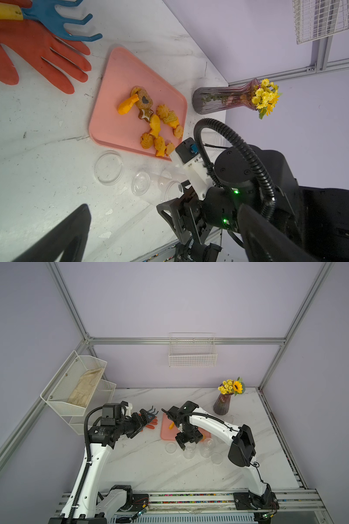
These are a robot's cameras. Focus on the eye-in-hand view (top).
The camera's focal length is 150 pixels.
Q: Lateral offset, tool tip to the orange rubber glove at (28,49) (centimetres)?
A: Best guess: 21.0 centimetres left.
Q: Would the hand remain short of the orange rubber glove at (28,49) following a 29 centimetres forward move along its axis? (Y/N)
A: N
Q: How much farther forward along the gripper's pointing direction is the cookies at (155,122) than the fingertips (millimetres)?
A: 315 millimetres in the pointing direction.
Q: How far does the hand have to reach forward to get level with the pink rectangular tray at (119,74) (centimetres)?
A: 30.4 centimetres or so.
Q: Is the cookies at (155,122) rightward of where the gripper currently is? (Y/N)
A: N
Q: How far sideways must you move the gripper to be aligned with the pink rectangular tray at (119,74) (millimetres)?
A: Probably 112 millimetres left.
